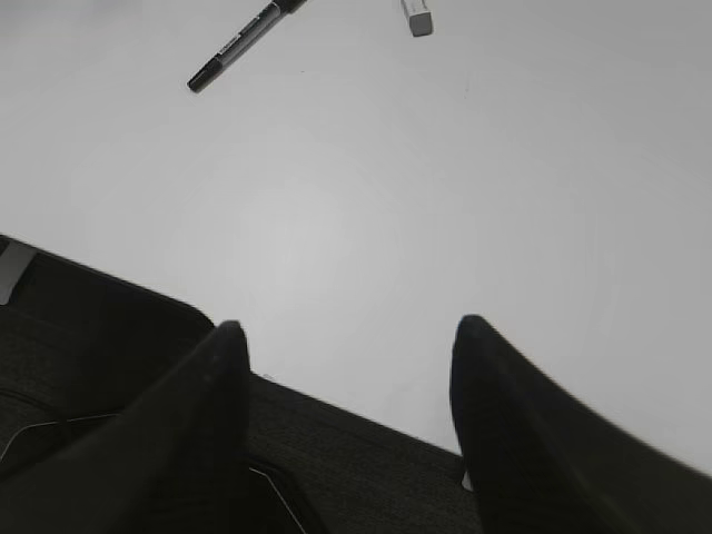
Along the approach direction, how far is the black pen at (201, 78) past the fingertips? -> 30.2 cm
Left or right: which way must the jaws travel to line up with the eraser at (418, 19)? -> right
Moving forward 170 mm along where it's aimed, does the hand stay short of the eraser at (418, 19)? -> yes
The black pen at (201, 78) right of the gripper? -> no
